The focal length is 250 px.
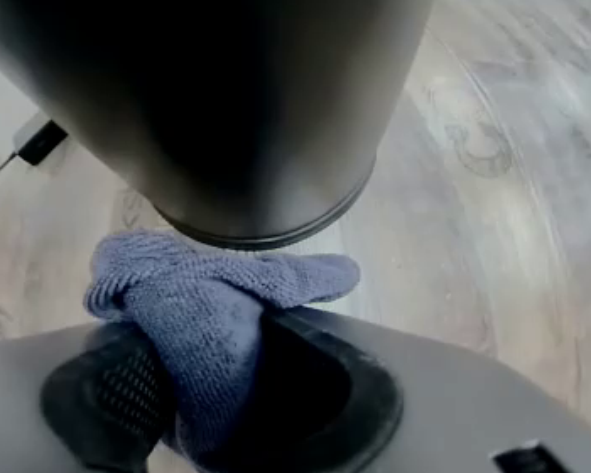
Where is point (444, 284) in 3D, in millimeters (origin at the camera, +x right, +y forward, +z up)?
(110, 189, -38)

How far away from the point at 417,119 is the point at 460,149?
0.153 feet

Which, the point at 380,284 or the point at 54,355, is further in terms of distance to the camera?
the point at 380,284

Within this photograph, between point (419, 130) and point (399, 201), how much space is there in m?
0.07

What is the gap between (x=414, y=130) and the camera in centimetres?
21.8

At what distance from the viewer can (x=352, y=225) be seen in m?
0.20

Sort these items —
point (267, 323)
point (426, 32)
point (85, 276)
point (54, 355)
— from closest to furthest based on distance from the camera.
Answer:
point (54, 355)
point (267, 323)
point (85, 276)
point (426, 32)

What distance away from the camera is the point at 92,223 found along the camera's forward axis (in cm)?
19.2

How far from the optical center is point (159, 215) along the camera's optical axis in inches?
7.77

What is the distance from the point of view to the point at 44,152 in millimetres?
205

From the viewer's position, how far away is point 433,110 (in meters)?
0.22

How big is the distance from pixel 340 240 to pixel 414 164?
0.302ft

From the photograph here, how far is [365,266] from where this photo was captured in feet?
0.62

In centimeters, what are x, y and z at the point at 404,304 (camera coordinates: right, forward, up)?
(7.7, 18.5, -4.9)

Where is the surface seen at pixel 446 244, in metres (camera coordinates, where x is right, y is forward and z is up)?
(0.115, 0.195, -0.009)

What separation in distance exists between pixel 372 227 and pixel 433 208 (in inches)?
2.09

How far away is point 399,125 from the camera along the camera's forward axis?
8.62 inches

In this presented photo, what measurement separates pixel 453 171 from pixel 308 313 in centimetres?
18.6

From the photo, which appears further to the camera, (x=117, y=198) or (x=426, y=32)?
(x=426, y=32)

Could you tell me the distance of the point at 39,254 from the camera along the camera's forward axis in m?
0.18

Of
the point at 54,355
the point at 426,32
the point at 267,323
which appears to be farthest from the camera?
the point at 426,32

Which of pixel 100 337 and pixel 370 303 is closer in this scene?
pixel 100 337

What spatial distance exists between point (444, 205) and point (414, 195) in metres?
0.03
